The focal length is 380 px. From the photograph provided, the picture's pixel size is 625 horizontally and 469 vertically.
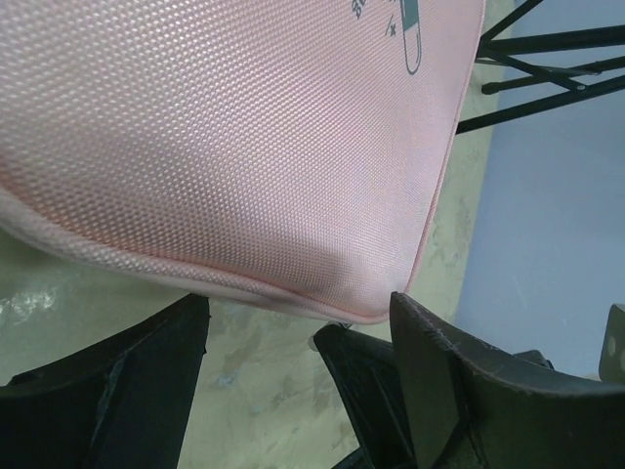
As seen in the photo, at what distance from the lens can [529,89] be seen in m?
0.670

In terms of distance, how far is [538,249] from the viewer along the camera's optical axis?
657 mm

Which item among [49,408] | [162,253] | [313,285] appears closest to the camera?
[49,408]

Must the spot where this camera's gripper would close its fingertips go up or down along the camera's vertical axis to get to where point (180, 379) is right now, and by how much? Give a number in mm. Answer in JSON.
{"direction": "down", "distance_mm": 19}

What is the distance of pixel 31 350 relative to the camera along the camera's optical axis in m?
0.158

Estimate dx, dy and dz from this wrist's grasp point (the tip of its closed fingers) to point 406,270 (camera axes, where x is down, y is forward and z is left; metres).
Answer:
(-0.007, 0.055, -0.055)

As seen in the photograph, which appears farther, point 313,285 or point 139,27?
point 313,285

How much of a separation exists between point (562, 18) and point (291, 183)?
794 mm

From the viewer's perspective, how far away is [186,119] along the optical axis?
0.088 m

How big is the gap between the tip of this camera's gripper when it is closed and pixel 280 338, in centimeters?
15.5

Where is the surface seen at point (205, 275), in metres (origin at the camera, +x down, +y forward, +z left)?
(0.010, 0.104, 0.031)

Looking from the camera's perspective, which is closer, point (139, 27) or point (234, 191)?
point (139, 27)

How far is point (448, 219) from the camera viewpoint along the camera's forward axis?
0.576 meters

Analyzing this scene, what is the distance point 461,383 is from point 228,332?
0.194 metres

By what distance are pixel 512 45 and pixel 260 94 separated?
449mm

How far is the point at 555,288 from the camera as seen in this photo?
2.097ft

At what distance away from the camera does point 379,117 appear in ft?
0.502

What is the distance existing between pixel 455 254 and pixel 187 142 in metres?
0.609

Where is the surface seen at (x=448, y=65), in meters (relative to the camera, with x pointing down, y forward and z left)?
(-0.091, 0.199, -0.069)

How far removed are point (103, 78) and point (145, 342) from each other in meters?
0.061

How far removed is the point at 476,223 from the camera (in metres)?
0.710

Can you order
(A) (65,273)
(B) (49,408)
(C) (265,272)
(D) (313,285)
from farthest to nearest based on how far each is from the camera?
(A) (65,273)
(D) (313,285)
(C) (265,272)
(B) (49,408)

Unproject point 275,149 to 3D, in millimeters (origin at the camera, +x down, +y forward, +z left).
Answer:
(-26, 111, 13)

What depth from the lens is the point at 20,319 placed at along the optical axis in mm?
153

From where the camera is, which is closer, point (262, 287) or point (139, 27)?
point (139, 27)

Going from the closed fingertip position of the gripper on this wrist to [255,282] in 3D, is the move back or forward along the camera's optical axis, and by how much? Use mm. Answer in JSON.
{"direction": "back", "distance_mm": 28}

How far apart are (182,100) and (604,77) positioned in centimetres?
55.9
